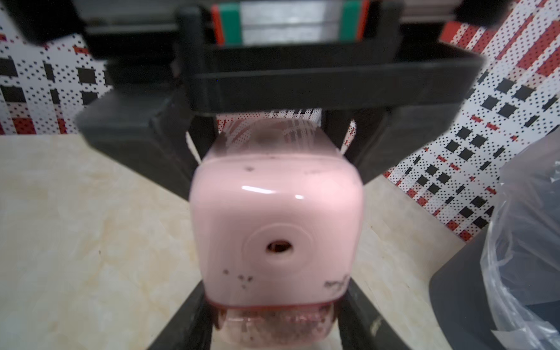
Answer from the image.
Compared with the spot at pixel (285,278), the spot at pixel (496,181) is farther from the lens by 40.5 cm.
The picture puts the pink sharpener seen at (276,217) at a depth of 5.9 cm.
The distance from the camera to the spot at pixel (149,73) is 6.1 cm.
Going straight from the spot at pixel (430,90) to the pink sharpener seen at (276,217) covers 4.9 cm.
